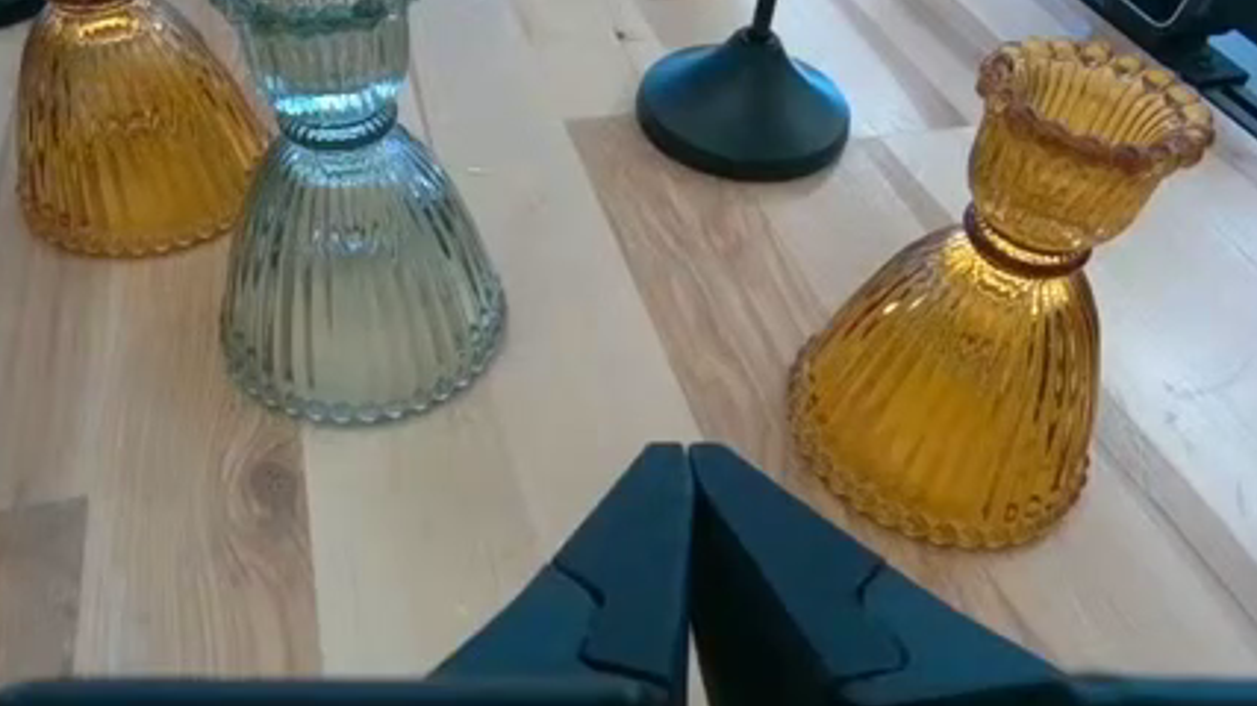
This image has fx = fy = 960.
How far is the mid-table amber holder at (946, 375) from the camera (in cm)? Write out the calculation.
Real size ~ 10.7 cm
Opposite edges: (901, 527), (1080, 45)
Size in the image = sqrt((1080 - 901)**2 + (527 - 45)**2) = 514 px
Depth = focal length * real size / size in the image = 960 * 10.7 / 514 = 20.0 cm
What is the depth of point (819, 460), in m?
0.223
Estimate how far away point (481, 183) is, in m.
0.294
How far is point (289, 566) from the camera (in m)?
0.201
